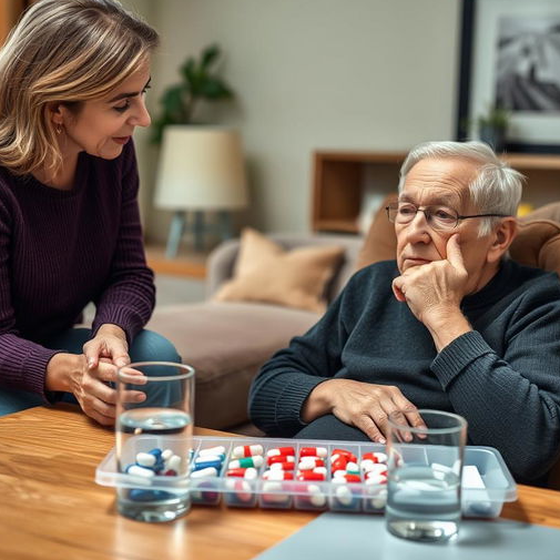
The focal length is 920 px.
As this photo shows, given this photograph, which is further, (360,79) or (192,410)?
(360,79)

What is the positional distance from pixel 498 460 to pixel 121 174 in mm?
1066

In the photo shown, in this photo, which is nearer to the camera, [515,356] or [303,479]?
[303,479]

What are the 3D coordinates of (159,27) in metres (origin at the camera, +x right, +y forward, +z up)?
(-0.68, 5.18, 1.42)

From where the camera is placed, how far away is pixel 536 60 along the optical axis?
4095mm

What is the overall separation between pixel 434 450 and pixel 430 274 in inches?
24.2

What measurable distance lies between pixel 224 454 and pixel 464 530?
34 centimetres

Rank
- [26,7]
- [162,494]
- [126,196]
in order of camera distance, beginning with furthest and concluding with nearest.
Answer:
[26,7] > [126,196] > [162,494]

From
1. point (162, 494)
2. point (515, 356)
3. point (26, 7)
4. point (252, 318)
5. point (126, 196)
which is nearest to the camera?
point (162, 494)

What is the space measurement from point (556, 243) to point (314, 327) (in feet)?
1.66

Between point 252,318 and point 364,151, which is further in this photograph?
point 364,151

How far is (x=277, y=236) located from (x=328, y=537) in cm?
292

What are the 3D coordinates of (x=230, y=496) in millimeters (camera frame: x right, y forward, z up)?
(-63, 1165, -272)

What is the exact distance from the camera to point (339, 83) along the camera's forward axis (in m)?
4.66

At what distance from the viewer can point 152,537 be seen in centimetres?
106

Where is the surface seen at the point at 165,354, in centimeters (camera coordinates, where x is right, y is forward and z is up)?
(-23, 189, -15)

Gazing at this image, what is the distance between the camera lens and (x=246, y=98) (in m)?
4.95

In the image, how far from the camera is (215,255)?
154 inches

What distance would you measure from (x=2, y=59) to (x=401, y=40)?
10.1 feet

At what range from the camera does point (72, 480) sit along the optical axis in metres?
1.24

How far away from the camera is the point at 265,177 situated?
4947 mm

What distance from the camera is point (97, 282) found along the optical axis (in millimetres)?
1961

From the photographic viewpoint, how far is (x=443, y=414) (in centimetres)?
109
